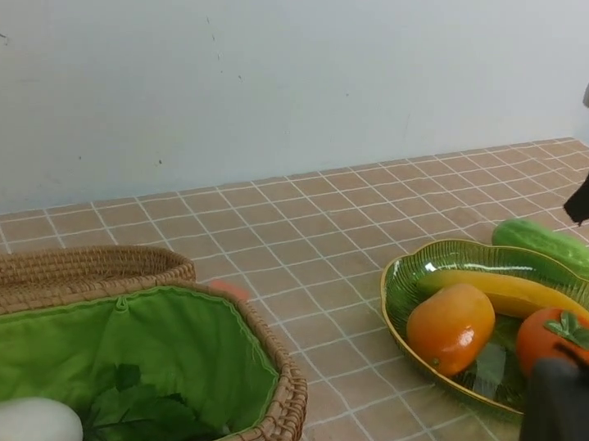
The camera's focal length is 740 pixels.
- With point (98, 328) as zero, what's the depth of point (174, 190)? No need to be exact. Spell it out.
- Thirty-six centimetres.
- With point (455, 415) as zero, what's the depth of point (508, 17)? No need to be exact. Spell it out.
- Thirty-seven centimetres.
- Work out how far point (398, 67) is from point (508, 17). No need to be exact. Spell it out.
- Seventeen centimetres.
